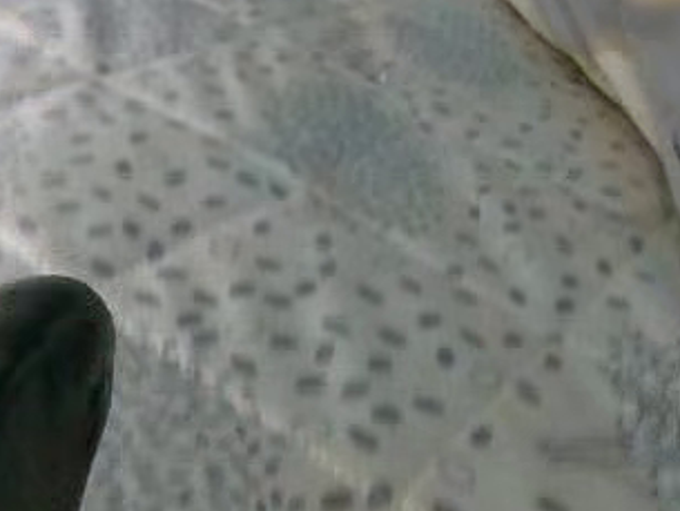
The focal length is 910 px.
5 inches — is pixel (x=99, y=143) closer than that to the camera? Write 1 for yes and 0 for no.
0
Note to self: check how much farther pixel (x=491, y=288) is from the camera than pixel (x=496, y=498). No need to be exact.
3 inches.
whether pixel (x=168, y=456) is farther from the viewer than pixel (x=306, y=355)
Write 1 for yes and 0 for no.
0
